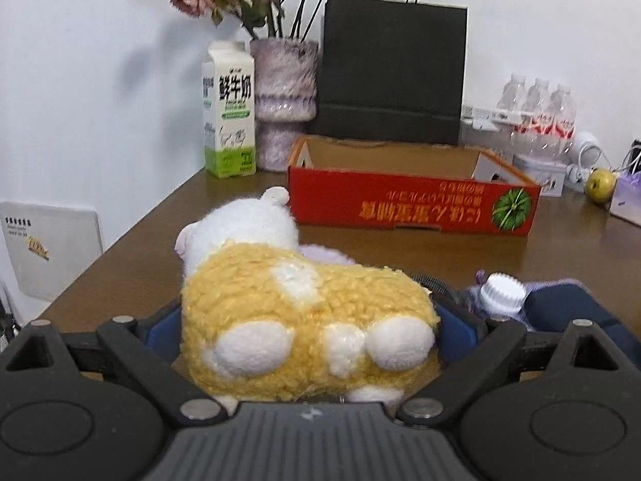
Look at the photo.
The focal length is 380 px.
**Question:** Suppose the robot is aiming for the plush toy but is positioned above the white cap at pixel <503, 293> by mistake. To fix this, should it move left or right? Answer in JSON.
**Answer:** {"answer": "left"}

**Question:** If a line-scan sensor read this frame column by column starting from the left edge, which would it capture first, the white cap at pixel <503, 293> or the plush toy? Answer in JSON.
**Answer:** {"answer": "the plush toy"}

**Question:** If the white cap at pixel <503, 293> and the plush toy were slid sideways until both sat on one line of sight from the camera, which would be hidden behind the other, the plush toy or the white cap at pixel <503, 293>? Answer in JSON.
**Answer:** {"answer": "the white cap"}

